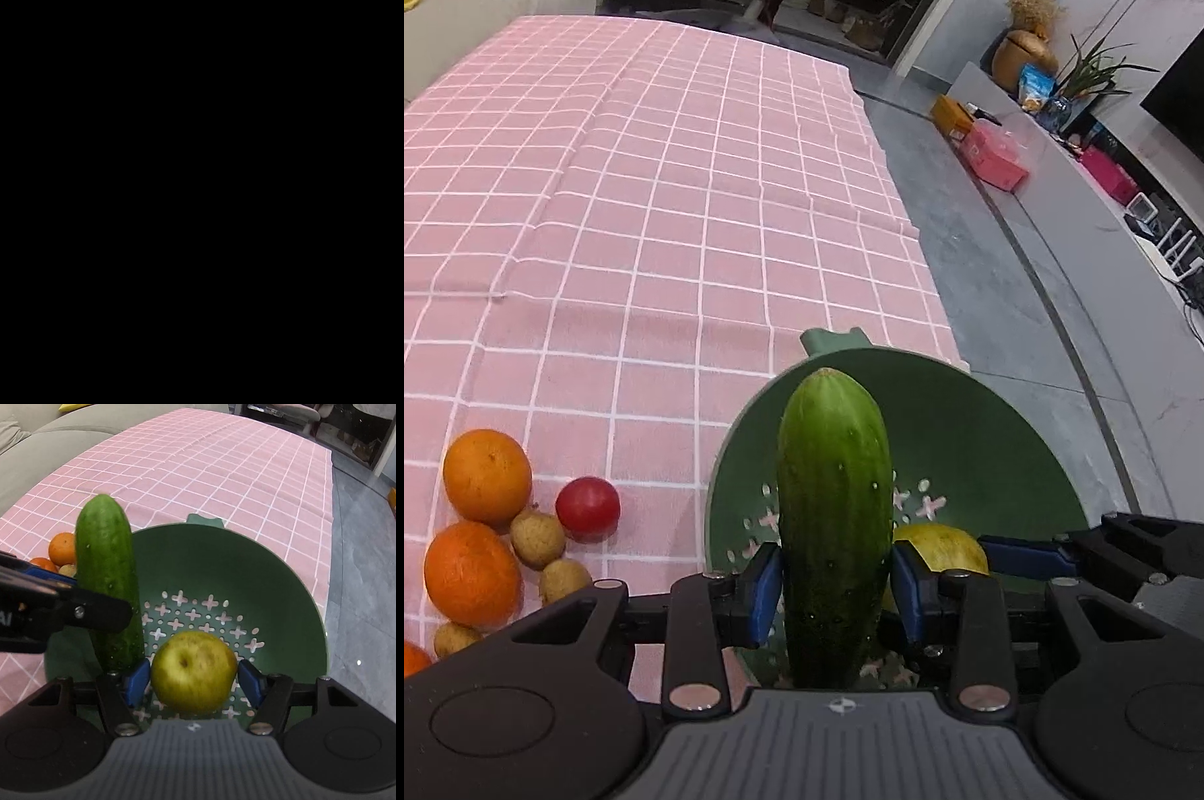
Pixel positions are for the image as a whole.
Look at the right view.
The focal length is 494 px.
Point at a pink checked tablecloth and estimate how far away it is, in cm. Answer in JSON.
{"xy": [641, 194], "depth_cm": 33.3}
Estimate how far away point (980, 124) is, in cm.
168.3
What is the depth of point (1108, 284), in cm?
138.7
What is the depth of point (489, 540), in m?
0.160
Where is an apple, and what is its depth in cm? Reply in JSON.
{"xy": [945, 547], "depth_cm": 21.2}
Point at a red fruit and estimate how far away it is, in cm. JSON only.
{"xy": [588, 510], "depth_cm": 19.3}
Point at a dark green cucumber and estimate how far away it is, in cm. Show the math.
Location: (836, 498)
Edge pixels: (780, 530), (893, 528)
Size in pixels = sqrt((893 - 780)^2 + (530 - 528)^2) = 113 px
Actual size ≈ 3.0 cm
Distance = focal length * actual size / size in pixels = 494 * 3.0 / 113 = 13.1 cm
